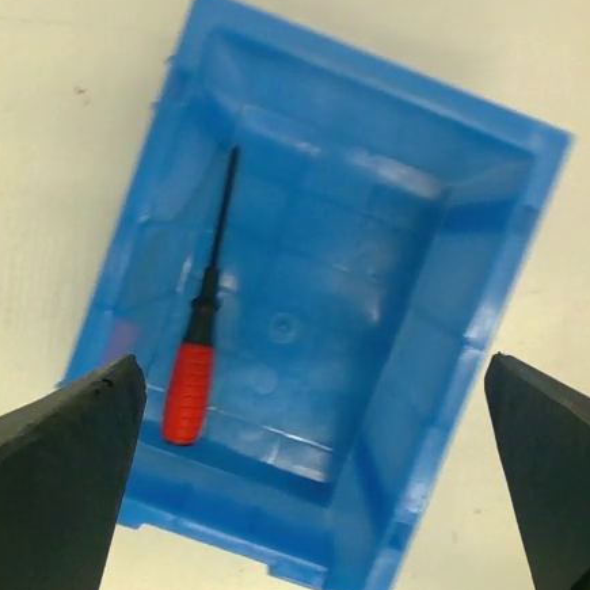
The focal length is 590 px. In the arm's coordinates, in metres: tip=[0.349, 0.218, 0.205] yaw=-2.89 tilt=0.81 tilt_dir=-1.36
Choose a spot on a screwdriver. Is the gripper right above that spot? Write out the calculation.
Screwdriver: at (187, 396)
Going straight down, the gripper lands at: (308, 308)
Gap right in the image ≈ -0.066 m
Gap up in the image ≈ -0.046 m
Image right, in the arm's axes = (cos(yaw), sin(yaw)) = (cos(-2.89), sin(-2.89)) = (-0.969, -0.249)
Image up, in the arm's axes = (-sin(yaw), cos(yaw)) = (0.249, -0.969)
Move = gap right × image right + gap up × image up = -0.066 × (-0.969, -0.249) + (-0.046) × (0.249, -0.969) = (0.052, 0.061) m
Goal = tip + move = (0.349, 0.218) + (0.052, 0.061) = (0.401, 0.279) m
Length of the move = √(0.052² + 0.061²) = 0.080 m
Lined up (within 0.02 m)? 0.080 ≥ 0.02, so no
